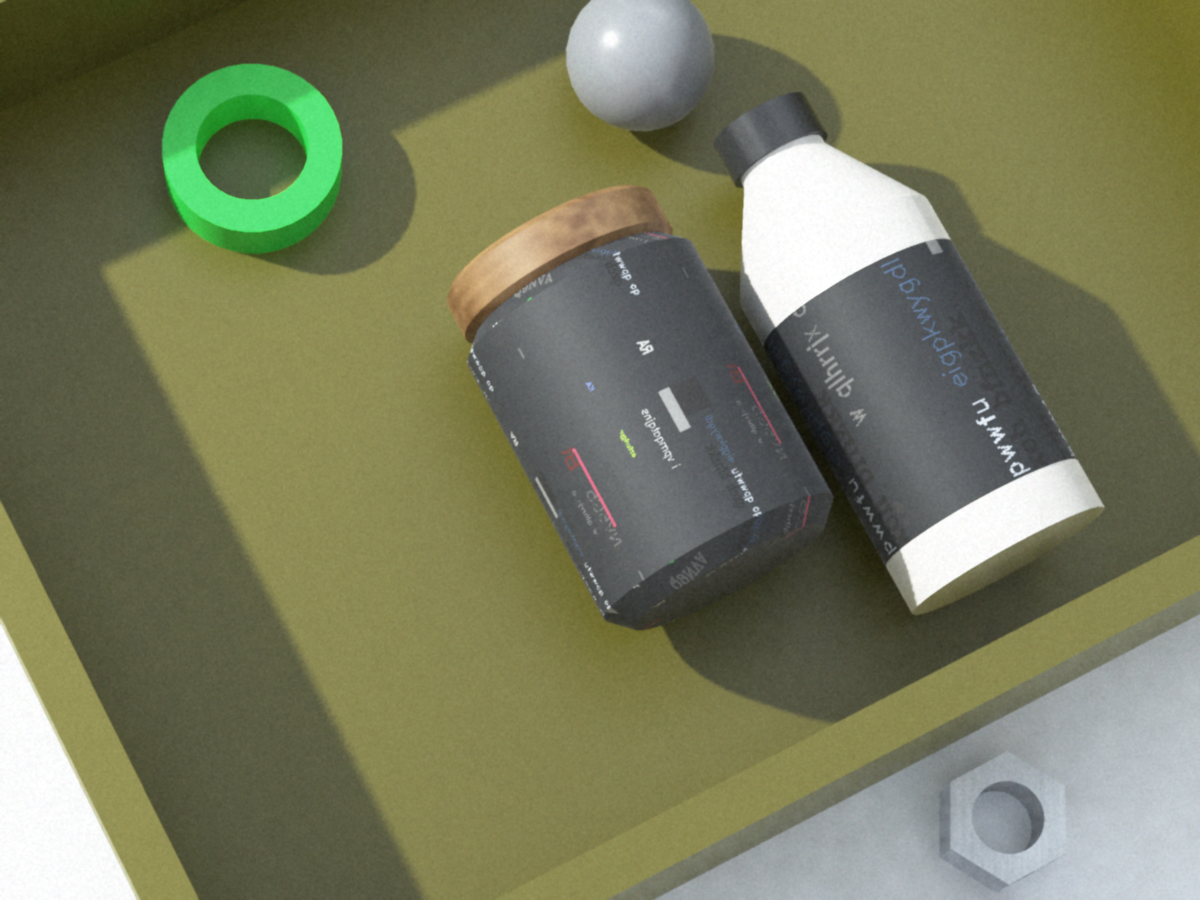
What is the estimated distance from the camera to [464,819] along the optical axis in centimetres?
90.3

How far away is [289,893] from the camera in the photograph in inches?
35.16

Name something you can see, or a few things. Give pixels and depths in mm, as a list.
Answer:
- jar (636, 407): 865 mm

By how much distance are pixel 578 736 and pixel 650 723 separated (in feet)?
0.067

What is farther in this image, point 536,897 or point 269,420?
point 269,420

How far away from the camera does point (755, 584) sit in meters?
0.927

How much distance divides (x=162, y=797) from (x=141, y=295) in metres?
0.145

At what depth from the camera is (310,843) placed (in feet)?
2.944

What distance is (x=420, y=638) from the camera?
3.002 ft

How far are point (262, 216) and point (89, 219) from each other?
0.175 ft

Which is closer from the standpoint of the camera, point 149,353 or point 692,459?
point 692,459

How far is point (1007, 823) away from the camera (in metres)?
0.918

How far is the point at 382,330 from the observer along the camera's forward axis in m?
0.938

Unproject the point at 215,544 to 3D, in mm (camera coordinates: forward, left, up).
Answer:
(917, 108, -26)

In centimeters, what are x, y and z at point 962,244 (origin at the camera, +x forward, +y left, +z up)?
(96.0, -10.6, 6.0)

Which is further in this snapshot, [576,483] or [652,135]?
[652,135]

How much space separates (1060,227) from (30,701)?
328mm

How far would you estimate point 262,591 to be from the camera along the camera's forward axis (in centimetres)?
91.5
